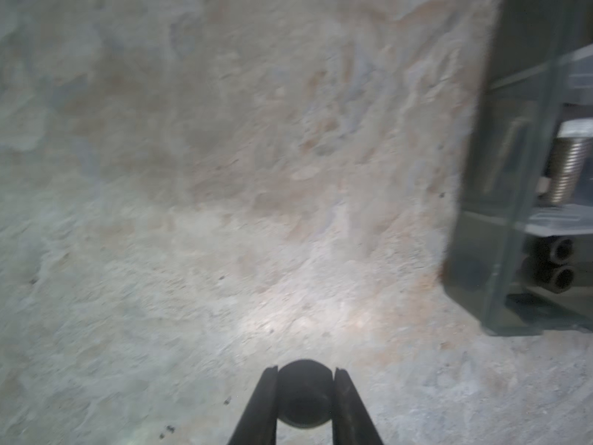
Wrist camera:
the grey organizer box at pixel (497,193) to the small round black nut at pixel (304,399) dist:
14.4 centimetres.
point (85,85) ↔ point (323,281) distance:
17.0 centimetres.
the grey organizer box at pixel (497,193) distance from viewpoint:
13.9 centimetres.
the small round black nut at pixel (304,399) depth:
8.3 centimetres.
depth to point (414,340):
19.1 centimetres.
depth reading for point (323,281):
17.2 centimetres.
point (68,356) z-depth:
16.2 centimetres.
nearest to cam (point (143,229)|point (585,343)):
Point (143,229).
